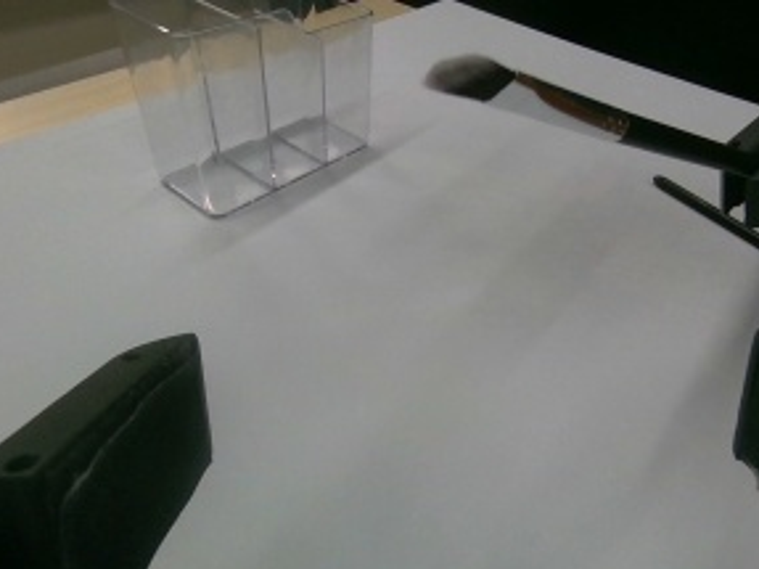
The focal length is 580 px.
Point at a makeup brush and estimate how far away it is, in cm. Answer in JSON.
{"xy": [466, 75], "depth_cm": 10.6}
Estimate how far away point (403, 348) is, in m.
0.267
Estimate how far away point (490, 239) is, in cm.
33.0
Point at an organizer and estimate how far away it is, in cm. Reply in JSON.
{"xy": [249, 70], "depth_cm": 28.5}
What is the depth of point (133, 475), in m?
0.070
